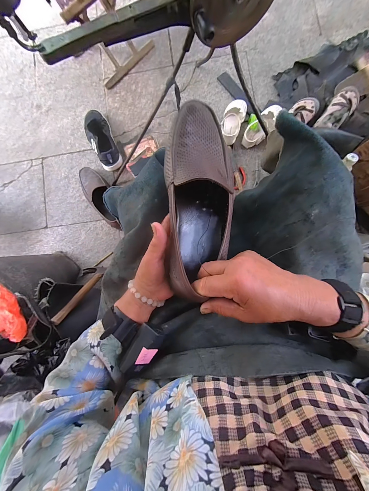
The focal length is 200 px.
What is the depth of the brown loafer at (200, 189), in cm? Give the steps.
Edges: (196, 100), (202, 302)
Actual size: about 29.9 cm
Size in the image = sqrt((202 - 196)^2 + (302 - 100)^2) = 202 px
Depth = focal length * actual size / size in the image = 200 * 29.9 / 202 = 29.6 cm
